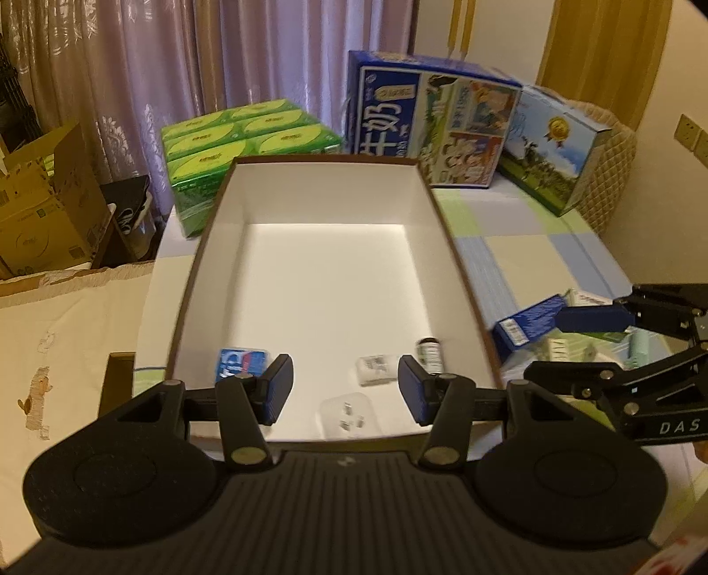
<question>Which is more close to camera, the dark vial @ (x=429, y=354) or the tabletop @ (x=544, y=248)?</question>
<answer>dark vial</answer>
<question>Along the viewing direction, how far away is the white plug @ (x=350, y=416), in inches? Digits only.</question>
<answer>11.2</answer>
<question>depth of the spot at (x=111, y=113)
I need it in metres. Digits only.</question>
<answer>1.081</answer>
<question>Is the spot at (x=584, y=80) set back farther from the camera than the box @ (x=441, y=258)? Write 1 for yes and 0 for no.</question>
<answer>1</answer>
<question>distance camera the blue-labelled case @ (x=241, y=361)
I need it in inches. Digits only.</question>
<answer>12.2</answer>
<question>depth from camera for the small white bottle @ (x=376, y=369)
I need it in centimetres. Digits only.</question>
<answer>32.3</answer>
